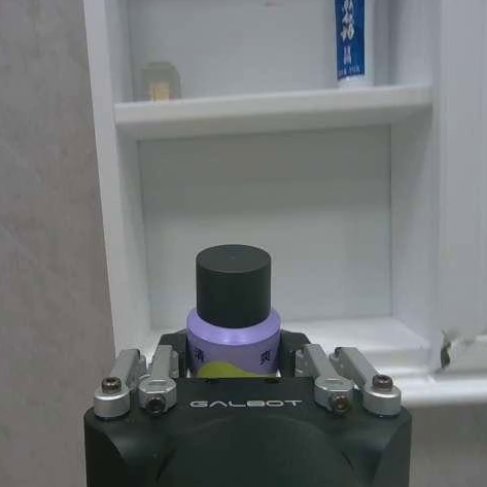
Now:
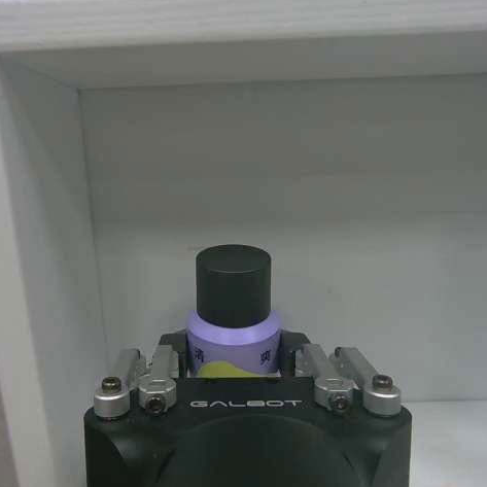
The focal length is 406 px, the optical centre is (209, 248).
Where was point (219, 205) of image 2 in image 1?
[202, 168]
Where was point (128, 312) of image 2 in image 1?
[152, 229]
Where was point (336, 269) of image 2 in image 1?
[266, 202]
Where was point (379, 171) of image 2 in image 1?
[285, 148]
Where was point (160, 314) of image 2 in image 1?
[170, 230]
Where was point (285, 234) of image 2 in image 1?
[237, 183]
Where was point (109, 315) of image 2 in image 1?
[142, 230]
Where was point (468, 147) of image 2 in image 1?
[332, 135]
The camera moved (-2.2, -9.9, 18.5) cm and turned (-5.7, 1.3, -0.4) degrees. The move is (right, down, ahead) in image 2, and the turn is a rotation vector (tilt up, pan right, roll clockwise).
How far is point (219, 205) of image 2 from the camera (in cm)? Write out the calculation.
In image 1: (202, 168)
Lens distortion: small
Corrected for the turn = (202, 168) rotated by (5.7, -1.3, 0.4) degrees = (193, 125)
Parallax in y = 125 - 205 = -80 px
Pixels from centre = 125 - 248 = -123 px
Depth = (focal length * move down - pixels from centre * move ahead) / parallax = (406 * (-9.9) - (-123) * 18.5) / (-80) = (-4019.4 - (-2275.5)) / (-80) = -1743.9 / (-80) = 21.8 cm
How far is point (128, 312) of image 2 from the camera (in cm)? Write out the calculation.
In image 1: (152, 229)
Lens distortion: small
Corrected for the turn = (152, 229) rotated by (5.7, -1.3, 0.4) degrees = (142, 188)
Parallax in y = 188 - 312 = -124 px
Pixels from centre = 188 - 248 = -60 px
Depth = (focal length * move down - pixels from centre * move ahead) / parallax = (406 * (-9.9) - (-60) * 18.5) / (-124) = (-4019.4 - (-1110)) / (-124) = -2909.4 / (-124) = 23.5 cm
